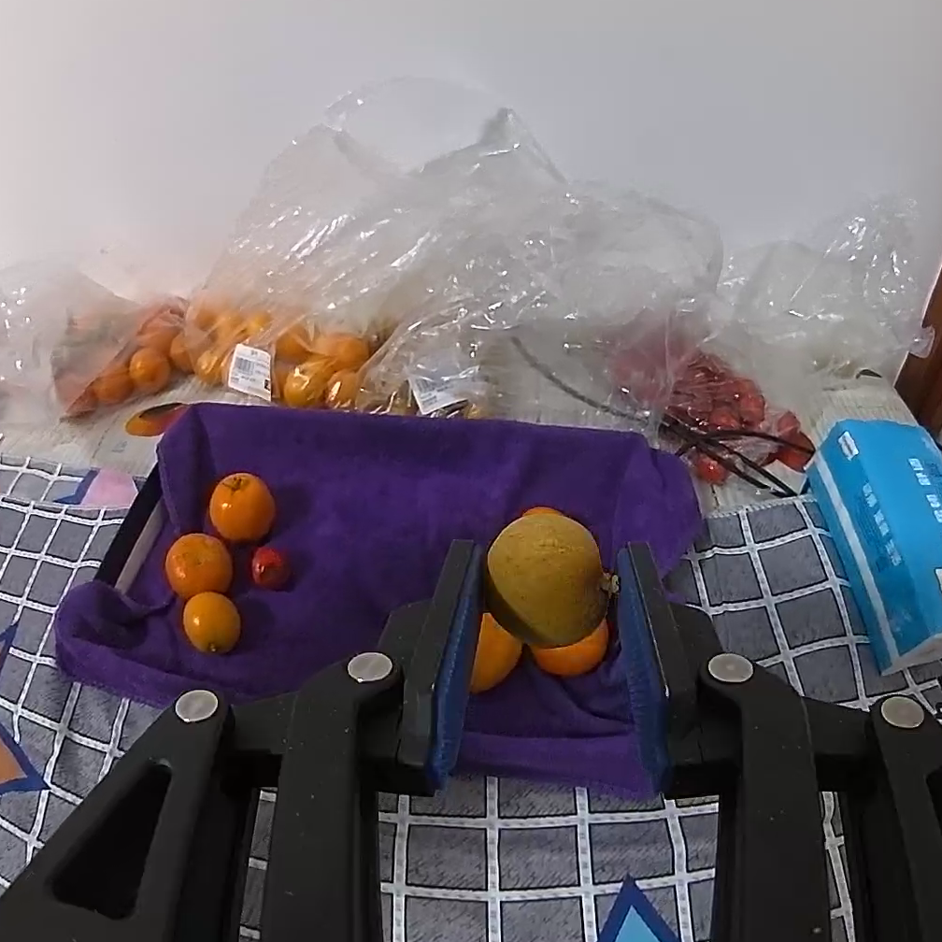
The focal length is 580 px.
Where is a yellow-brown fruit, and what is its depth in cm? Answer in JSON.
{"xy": [548, 579], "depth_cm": 10.9}
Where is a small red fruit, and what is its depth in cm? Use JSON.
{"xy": [270, 567], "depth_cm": 28.8}
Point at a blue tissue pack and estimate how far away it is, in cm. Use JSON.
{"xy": [908, 543], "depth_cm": 27.1}
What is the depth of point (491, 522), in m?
0.343
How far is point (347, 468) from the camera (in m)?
0.370
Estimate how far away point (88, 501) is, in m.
0.326
